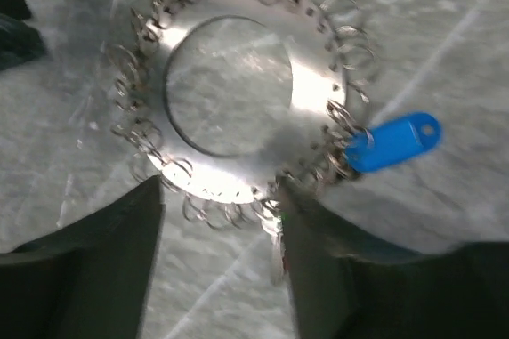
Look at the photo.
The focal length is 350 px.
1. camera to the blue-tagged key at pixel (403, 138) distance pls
7.2 inches
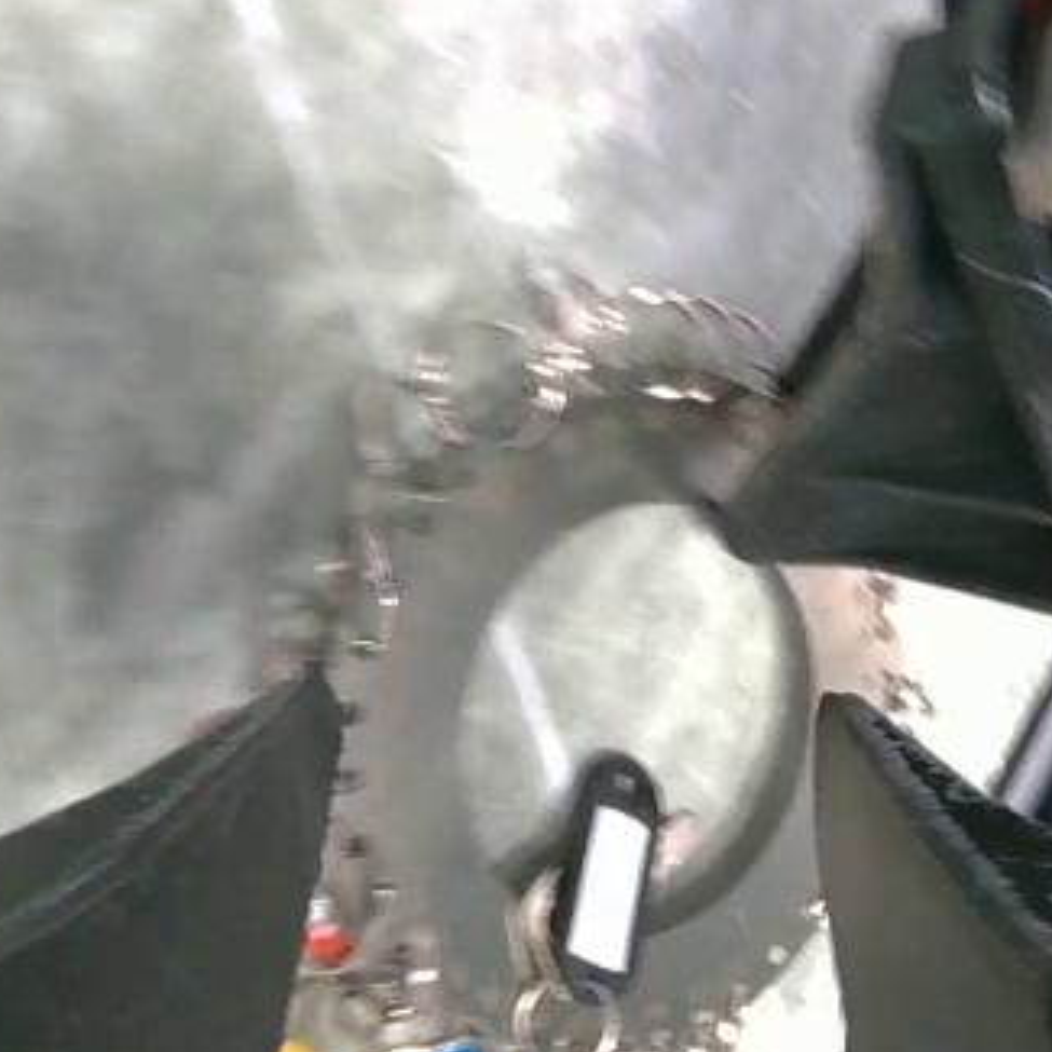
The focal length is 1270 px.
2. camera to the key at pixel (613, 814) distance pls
10.0 inches
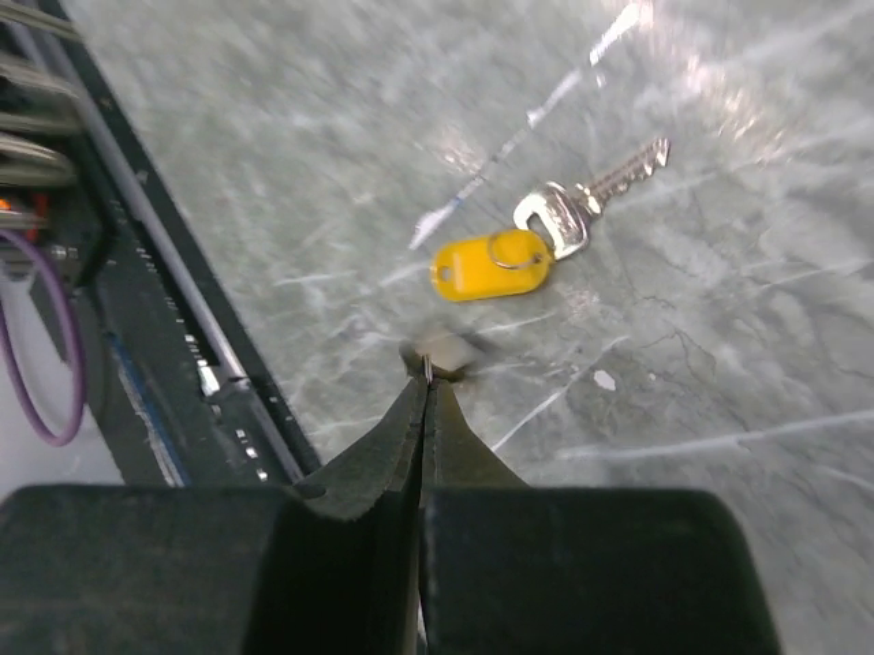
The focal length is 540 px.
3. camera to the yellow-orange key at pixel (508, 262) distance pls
7.3 inches
